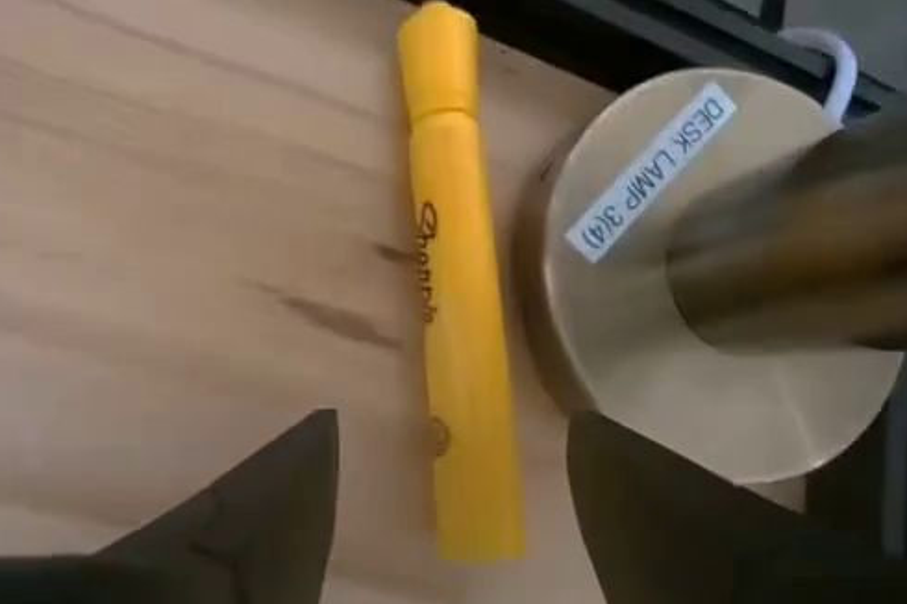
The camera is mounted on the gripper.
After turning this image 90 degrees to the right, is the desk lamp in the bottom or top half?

bottom

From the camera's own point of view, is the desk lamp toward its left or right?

right

